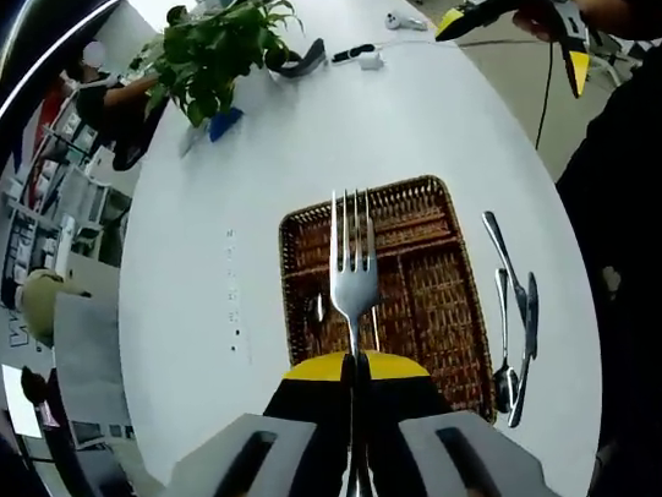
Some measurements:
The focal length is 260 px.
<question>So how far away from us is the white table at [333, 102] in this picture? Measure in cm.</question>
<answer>Close to 50.1 cm.</answer>
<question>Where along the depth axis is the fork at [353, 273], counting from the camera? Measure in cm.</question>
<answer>Depth: 12.8 cm.</answer>
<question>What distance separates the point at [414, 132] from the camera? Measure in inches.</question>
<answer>Roughly 16.1 in.</answer>
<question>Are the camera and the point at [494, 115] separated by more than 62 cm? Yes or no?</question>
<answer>no</answer>
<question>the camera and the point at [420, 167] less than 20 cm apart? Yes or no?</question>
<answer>no</answer>
